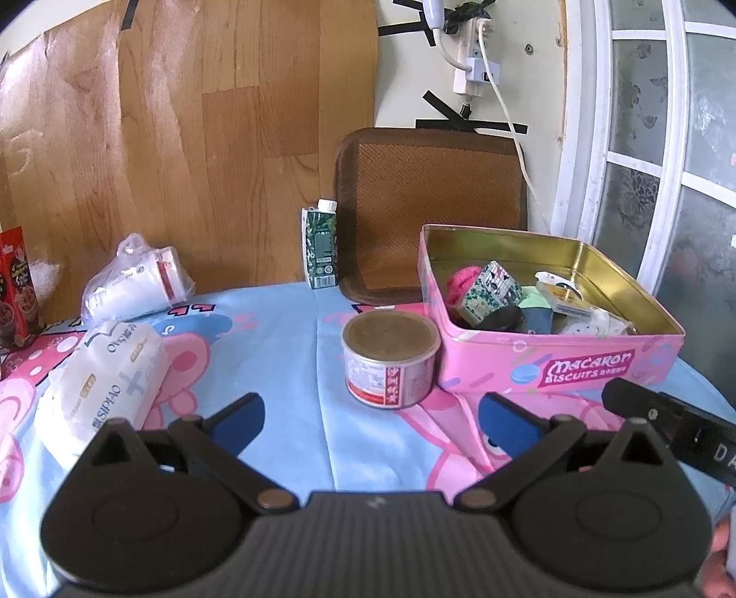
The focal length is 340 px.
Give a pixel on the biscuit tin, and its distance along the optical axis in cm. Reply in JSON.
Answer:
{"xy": [557, 368], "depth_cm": 28.9}

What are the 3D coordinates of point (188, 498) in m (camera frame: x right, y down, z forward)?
(-0.038, 0.036, 0.054)

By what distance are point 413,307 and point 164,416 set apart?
0.320 meters

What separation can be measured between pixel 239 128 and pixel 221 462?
509 millimetres

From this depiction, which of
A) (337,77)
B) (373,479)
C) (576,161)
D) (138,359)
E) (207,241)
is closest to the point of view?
(373,479)

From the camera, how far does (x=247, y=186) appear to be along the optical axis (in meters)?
0.485

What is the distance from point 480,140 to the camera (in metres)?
0.522

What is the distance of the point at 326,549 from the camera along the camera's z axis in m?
0.045

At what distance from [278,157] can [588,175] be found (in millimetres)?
604

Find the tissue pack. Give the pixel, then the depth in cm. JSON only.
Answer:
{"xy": [104, 373], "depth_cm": 21.4}

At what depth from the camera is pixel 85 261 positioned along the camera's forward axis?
17.65 inches

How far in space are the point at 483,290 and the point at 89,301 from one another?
52.8 centimetres

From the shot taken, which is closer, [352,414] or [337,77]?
[352,414]

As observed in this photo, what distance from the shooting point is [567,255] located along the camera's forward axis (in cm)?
53.8

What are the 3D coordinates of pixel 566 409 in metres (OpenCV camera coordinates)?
(0.182, 0.089, 0.284)

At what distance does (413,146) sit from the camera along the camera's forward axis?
0.500 meters

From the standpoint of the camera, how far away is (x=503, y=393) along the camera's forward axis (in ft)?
1.006

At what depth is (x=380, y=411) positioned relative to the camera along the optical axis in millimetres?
289

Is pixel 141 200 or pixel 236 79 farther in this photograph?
pixel 141 200
